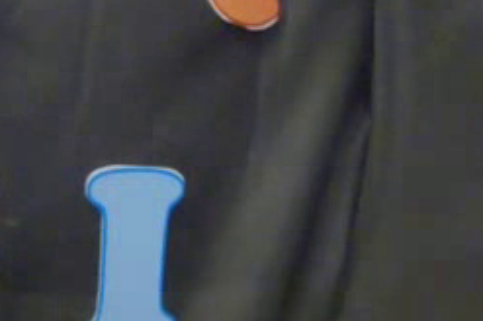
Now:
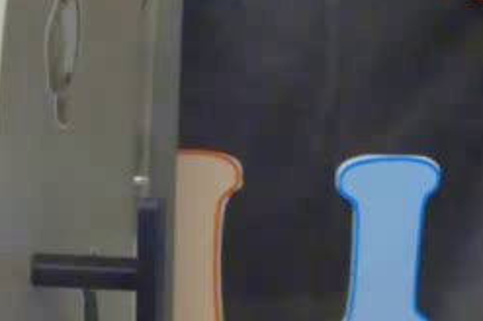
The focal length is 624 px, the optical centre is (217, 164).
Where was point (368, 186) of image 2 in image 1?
[116, 194]
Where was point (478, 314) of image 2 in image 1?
[222, 316]
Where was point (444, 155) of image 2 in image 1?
[190, 168]
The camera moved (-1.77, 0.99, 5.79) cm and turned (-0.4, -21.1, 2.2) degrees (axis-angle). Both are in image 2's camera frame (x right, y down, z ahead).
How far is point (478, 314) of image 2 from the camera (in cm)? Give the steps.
Same point in image 1: (222, 316)
Lens distortion: too large to triangulate
Depth ≈ 82.7 cm
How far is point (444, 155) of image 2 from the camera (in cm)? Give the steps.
Same point in image 1: (190, 168)
Lens distortion: too large to triangulate
Depth ≈ 81.9 cm
